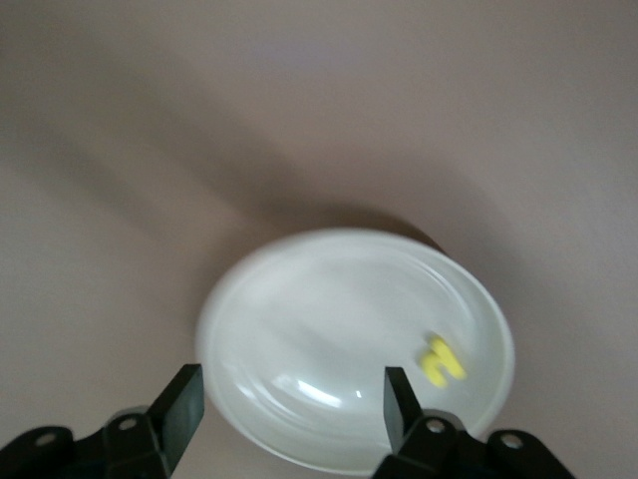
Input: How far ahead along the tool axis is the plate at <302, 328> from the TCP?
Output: ~0.097 m.
